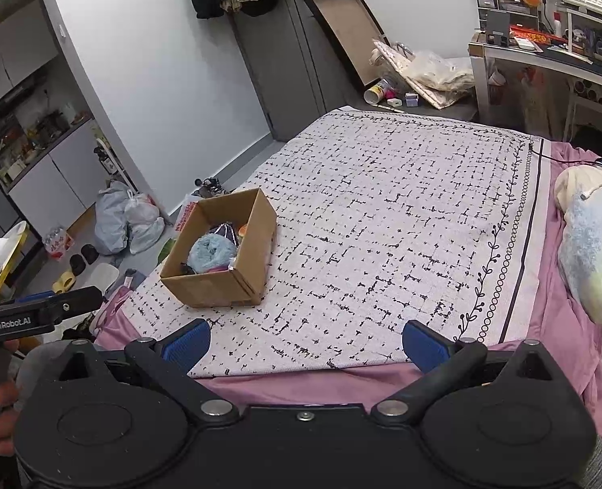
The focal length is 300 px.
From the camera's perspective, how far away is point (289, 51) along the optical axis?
1.395 metres

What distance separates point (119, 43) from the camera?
39.34 inches

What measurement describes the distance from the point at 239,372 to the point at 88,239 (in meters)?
2.134

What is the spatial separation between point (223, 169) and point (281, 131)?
0.485 m

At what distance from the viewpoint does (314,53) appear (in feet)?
4.341

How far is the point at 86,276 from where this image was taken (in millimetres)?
1538

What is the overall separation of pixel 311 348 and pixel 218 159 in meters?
1.568

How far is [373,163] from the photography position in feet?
2.147

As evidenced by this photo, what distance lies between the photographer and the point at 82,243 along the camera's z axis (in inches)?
72.93

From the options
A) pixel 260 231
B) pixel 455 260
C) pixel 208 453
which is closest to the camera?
pixel 208 453

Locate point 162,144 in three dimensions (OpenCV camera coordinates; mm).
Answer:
(-734, -533, 1409)

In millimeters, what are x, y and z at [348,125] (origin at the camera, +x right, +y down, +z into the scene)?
(139, -352, 828)

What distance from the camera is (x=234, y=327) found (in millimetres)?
452

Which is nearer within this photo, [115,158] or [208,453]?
[208,453]

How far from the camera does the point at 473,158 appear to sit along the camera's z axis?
56.0 centimetres

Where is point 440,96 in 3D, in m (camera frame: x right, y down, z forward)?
(0.457, -0.491, 0.827)

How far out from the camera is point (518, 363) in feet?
0.206

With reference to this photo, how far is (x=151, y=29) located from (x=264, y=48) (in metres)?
0.665

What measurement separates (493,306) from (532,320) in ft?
0.211

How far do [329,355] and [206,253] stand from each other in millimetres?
279

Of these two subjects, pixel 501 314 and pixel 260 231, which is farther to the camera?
pixel 260 231

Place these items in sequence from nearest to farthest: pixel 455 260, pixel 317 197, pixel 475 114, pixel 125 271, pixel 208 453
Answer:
pixel 208 453 < pixel 455 260 < pixel 317 197 < pixel 475 114 < pixel 125 271

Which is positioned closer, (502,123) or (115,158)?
(502,123)
